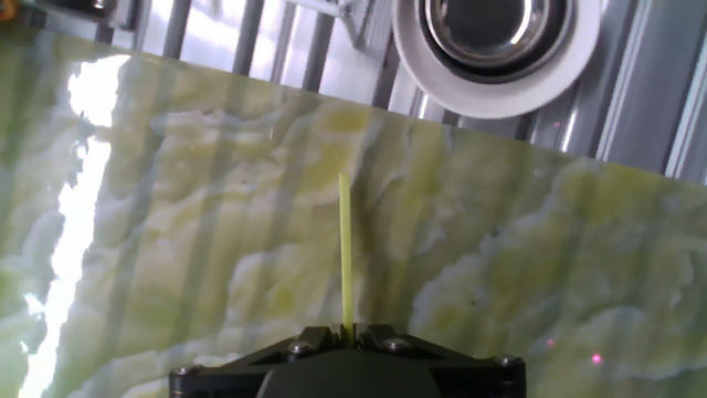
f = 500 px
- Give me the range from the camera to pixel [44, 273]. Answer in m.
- 0.290 m
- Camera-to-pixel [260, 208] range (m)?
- 0.278 m
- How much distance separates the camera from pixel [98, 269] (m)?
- 0.287 m
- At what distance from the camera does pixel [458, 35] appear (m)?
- 0.255 m
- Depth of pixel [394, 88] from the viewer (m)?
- 0.270 m
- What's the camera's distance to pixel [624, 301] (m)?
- 0.271 m
